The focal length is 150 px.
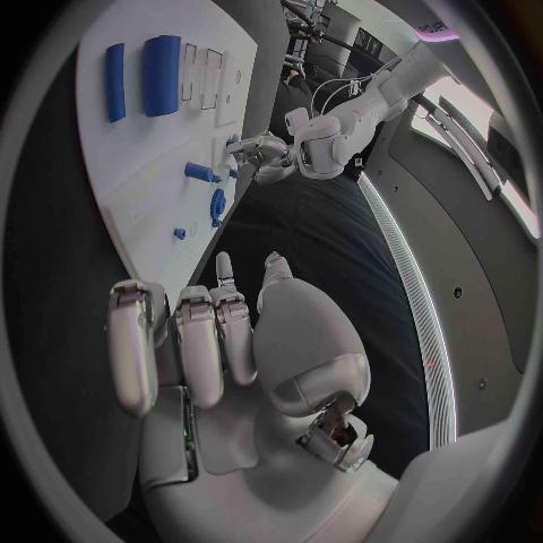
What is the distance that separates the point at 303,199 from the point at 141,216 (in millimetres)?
1450

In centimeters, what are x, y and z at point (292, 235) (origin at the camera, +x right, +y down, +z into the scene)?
(18.4, -20.3, 107.7)

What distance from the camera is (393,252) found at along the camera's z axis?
1.48 metres

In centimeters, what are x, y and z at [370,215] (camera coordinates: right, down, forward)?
(149.0, -64.1, 185.1)

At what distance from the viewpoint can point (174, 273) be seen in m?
0.23

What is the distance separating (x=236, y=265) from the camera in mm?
825

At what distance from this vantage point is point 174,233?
18.8cm

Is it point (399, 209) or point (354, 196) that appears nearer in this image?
point (399, 209)

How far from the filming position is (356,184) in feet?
7.83

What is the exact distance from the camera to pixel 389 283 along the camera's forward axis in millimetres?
1207

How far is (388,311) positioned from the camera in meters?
1.02

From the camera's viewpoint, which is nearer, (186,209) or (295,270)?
(186,209)

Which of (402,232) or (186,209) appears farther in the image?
(402,232)

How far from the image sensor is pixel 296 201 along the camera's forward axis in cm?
132.6

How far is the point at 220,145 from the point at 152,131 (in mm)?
174

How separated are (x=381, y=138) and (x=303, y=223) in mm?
2429

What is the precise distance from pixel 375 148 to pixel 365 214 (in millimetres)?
1329
